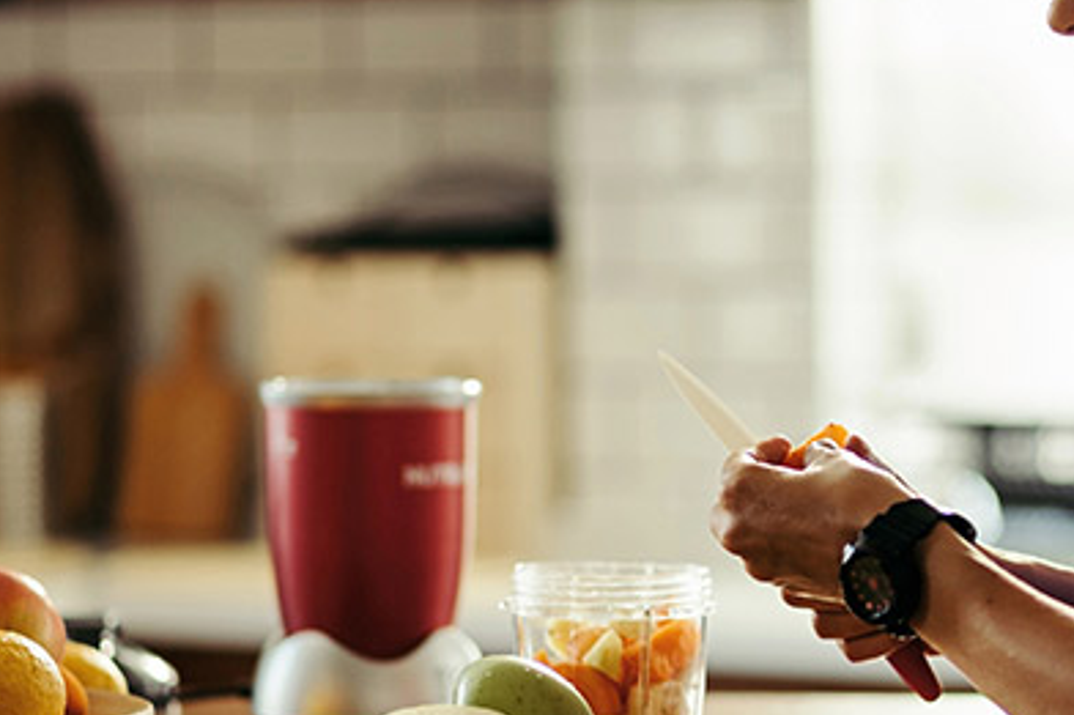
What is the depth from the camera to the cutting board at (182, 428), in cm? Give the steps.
Opposite edges: (203, 279), (177, 545)
Physical size across the view ≈ 41.2 cm
Apparent size = sqrt((203 - 177)^2 + (545 - 279)^2) = 267 px
Focal length ≈ 2650 px
Depth = focal length * physical size / apparent size = 2650 * 41.2 / 267 = 408.9 cm
